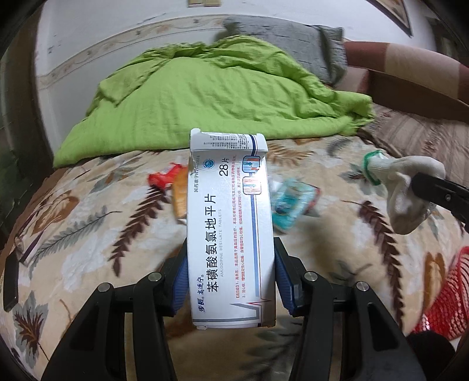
- To grasp the tablet box at <232, 229>, what opening width is needed, in cm? Just the number.
= 5
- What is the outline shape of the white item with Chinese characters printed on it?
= A tall, upright rectangle
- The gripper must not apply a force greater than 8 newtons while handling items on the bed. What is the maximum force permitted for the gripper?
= 8 newtons
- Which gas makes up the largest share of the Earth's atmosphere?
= Nitrogen makes up the largest share of the Earth's atmosphere.
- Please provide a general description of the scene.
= The photo shows a bed with a patterned cover, a bright green cloth across its far part, and pillows behind it. A white item printed with Chinese characters stands out in the centre, with several colourful items partly hidden behind it. Dark gripper parts are visible along the lower edge, and a pale object appears at the right.
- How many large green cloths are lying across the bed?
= There is one large green cloth lying across the bed.
